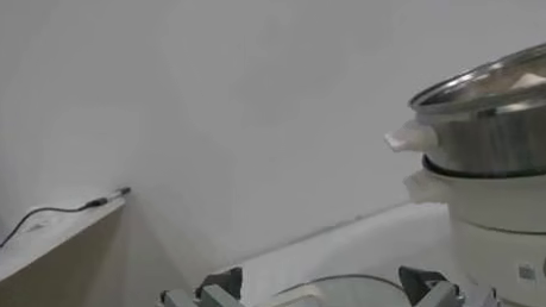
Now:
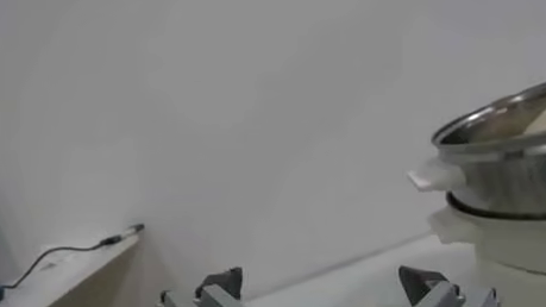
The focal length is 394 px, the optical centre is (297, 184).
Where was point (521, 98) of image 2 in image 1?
[499, 65]
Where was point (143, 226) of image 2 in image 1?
[129, 190]
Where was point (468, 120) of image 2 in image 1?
[446, 86]
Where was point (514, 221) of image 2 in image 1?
[482, 180]
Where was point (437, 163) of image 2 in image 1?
[412, 125]
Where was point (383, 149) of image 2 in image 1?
[369, 116]
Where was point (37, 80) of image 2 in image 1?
[18, 38]
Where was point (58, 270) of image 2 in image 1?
[44, 231]
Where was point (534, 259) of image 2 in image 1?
[500, 217]
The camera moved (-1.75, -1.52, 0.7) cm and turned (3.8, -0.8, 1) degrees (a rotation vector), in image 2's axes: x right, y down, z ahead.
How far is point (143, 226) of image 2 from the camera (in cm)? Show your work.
Match in image 1: (129, 190)
Lens distortion: small
With the camera's turn undone = (129, 190) rotated by (-3.8, 0.8, -1) degrees = (135, 219)
Disparity in x = 135 - 143 = -8 px, too small to triangulate
Depth ≈ 75.9 cm
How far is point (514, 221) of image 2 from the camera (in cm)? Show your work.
Match in image 1: (482, 180)
Lens distortion: small
With the camera's turn undone = (482, 180) rotated by (-3.8, 0.8, -1) degrees = (489, 203)
Disparity in x = 489 - 514 = -25 px
Pixels from centre = 489 - 297 = 192 px
Depth = (focal length * move right - pixels from centre * move ahead) / disparity = (394 * (-1.75) - 192 * 0.7) / (-25) = (-689.5 - 134.4) / (-25) = -823.9 / (-25) = 33.0 cm
